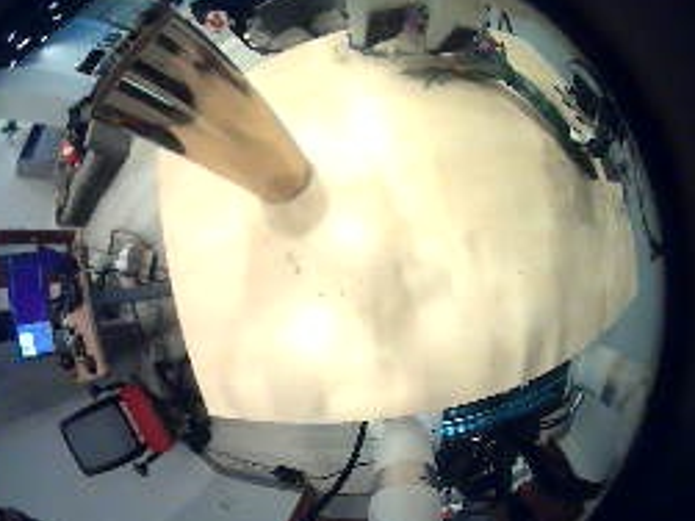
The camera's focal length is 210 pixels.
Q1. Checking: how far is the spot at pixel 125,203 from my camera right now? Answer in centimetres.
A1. 132.1cm.

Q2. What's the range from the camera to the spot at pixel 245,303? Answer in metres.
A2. 0.328m.

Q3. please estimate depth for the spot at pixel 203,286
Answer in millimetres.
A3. 341mm.

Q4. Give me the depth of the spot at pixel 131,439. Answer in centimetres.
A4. 56.1cm.

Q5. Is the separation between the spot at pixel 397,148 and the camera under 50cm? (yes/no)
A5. Yes.

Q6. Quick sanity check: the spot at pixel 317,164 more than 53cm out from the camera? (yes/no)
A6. No.

